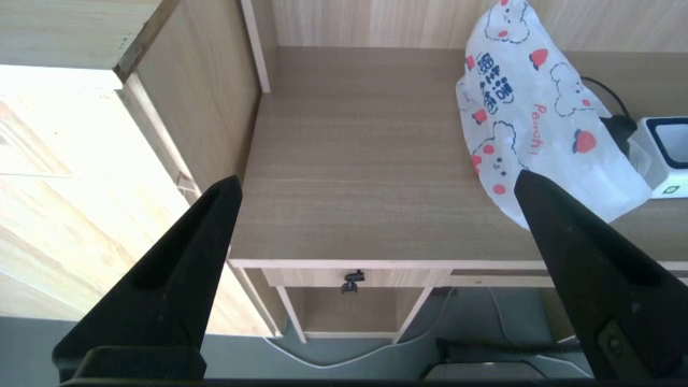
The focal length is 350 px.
[request] Estimate how far the surface at (643, 299) lies from the surface at (168, 144) in the physical scene. Measure in centimetres.
[reply] 38.5
[request] Can you tell how far the surface at (643, 299) is from the camera? Measure in centimetres.
[reply] 7.5
[request] what is distance between the surface at (444, 339) and the surface at (122, 119)
Measure in centimetres.
[reply] 105.5
[request] Which is farther out, the surface at (122, 119) or the surface at (444, 339)?
[reply] surface at (444, 339)
